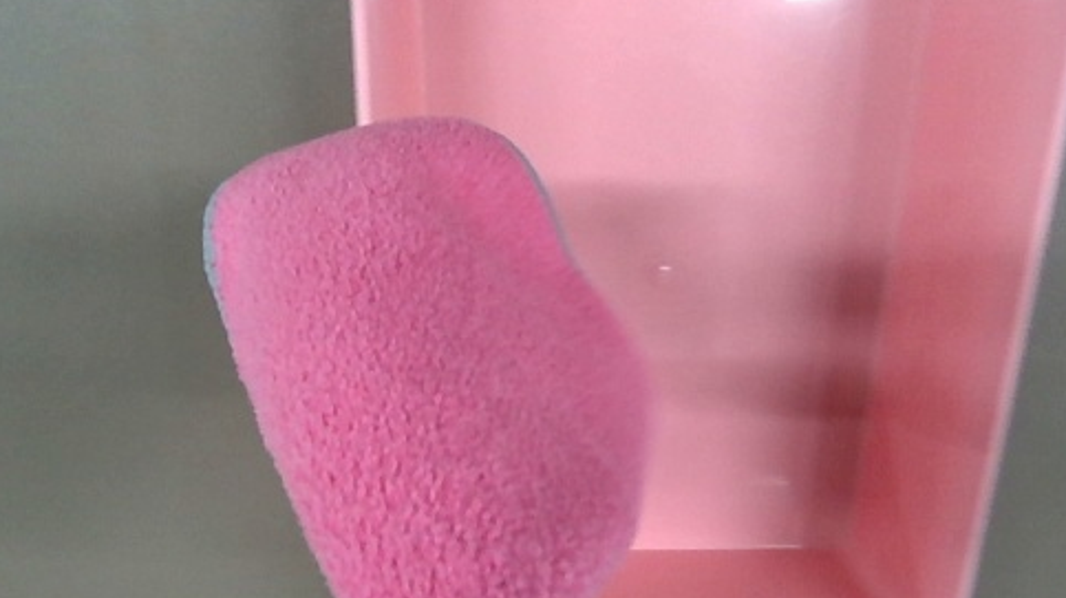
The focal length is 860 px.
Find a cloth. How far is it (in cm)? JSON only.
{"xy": [444, 484], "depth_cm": 12.8}
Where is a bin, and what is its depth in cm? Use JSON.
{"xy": [1007, 285], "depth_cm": 32.2}
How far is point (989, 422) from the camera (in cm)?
33.4
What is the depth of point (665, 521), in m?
0.448
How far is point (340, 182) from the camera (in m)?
0.156
